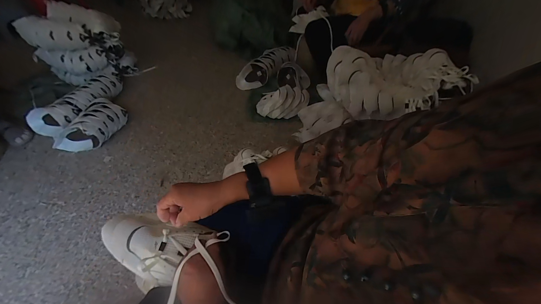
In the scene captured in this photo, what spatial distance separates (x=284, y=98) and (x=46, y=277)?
116.6cm

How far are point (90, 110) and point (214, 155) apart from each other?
66.3 cm

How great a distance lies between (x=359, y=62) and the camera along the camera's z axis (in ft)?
2.363

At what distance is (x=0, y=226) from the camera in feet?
2.888

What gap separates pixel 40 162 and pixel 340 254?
1390 mm

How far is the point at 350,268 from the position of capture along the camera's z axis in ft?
0.818

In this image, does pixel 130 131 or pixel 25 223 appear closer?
pixel 25 223

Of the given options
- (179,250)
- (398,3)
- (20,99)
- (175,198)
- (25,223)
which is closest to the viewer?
(175,198)

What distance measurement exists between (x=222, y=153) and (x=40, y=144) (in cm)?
91.1

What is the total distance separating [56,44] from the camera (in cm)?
125.6

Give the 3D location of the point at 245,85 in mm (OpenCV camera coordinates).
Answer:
(-165, -430, 1491)

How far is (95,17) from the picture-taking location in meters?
1.321

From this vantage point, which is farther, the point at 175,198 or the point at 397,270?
the point at 175,198

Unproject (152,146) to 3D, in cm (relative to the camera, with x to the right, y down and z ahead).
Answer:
(-60.1, -3.0, 116.9)

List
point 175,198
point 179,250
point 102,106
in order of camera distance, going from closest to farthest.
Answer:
point 175,198
point 179,250
point 102,106

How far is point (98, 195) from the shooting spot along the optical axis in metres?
0.967

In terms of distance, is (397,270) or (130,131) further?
(130,131)

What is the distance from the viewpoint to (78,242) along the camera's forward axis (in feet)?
2.784

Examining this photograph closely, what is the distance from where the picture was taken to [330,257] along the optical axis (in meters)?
0.264

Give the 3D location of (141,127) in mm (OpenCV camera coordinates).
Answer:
(-705, -134, 1253)

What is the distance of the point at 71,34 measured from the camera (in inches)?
48.48

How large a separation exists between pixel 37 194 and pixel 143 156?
0.419 meters

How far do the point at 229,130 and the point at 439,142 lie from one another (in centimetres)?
111.7
